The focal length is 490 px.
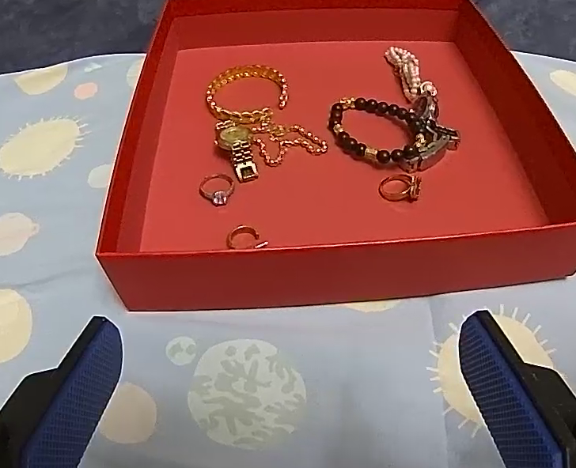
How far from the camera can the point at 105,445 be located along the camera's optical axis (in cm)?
19.2

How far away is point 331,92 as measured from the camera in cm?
33.8

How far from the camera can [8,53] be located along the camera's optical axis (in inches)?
29.04

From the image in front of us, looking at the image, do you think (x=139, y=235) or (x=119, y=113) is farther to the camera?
(x=119, y=113)

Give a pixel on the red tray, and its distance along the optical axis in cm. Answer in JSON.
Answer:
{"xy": [354, 272], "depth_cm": 21.4}

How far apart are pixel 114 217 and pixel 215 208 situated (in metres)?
0.070

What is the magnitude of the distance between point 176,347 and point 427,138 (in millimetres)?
192

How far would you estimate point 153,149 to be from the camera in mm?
296

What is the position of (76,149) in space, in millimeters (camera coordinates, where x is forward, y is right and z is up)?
(305, -143, 55)

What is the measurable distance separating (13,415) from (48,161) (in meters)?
0.265

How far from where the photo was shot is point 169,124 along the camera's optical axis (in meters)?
0.319

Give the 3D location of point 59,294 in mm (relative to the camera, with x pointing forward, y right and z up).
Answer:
(237, -119, -33)

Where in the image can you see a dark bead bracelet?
(369, 133)

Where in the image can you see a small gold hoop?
(247,238)

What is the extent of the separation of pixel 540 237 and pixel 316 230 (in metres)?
0.118

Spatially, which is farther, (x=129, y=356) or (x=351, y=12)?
(x=351, y=12)

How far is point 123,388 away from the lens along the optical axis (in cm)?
20.9

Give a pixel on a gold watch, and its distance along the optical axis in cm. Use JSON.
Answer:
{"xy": [239, 145], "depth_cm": 28.5}

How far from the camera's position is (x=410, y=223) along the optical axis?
26.8 centimetres

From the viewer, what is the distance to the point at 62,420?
7.7 cm
